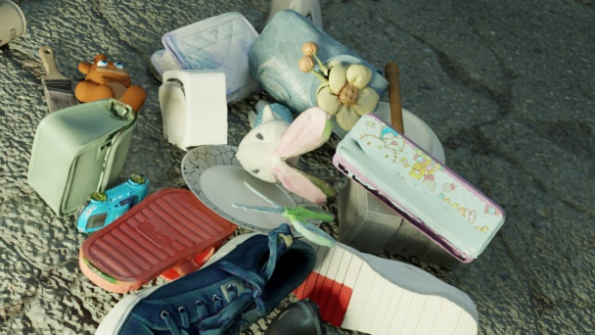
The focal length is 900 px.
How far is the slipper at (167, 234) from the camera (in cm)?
100.4
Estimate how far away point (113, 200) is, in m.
1.022
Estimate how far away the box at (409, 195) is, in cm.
109.0
